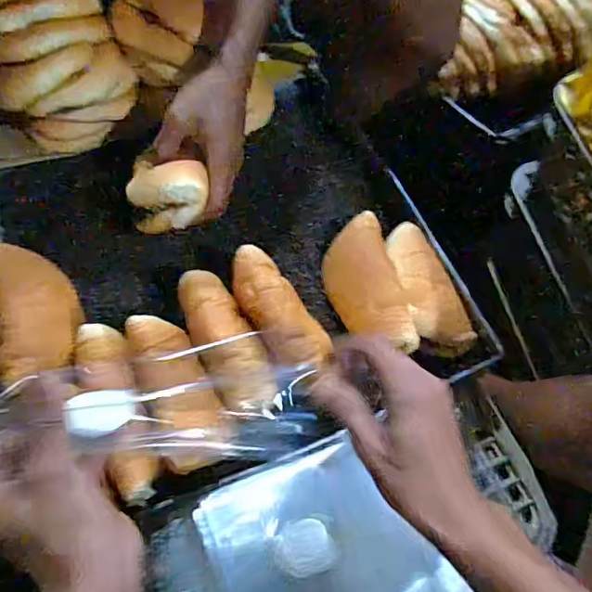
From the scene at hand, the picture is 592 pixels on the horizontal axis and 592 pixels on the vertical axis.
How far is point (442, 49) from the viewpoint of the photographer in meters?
0.618

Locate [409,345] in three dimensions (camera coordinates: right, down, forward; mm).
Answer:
(108, 47, 501)

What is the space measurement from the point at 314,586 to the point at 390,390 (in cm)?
20.2

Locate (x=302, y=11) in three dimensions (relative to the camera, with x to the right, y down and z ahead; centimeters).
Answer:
(0.8, -33.8, 62.9)

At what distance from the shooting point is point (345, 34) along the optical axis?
643mm

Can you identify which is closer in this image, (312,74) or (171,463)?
(171,463)

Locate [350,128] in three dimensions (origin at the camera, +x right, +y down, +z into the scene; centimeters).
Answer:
(7.2, -22.2, 69.9)

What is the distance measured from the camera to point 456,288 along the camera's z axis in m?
0.563

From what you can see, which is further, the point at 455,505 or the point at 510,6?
the point at 510,6

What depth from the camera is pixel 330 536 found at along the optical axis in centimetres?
44.0

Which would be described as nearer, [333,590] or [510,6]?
[333,590]

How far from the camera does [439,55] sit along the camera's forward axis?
0.622 meters

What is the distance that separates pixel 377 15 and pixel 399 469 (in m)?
0.530

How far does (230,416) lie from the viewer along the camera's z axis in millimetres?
467

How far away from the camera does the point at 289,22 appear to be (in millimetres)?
629

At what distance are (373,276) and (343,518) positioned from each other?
22.2 cm

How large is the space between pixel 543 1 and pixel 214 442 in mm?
785

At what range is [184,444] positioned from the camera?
1.490 feet

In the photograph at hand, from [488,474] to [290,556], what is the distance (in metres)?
0.223

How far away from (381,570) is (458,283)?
290 millimetres

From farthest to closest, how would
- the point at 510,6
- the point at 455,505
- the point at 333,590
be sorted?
the point at 510,6 → the point at 333,590 → the point at 455,505

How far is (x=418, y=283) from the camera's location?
0.541m

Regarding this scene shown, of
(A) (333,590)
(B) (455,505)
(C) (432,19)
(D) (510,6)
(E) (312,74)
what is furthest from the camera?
(D) (510,6)
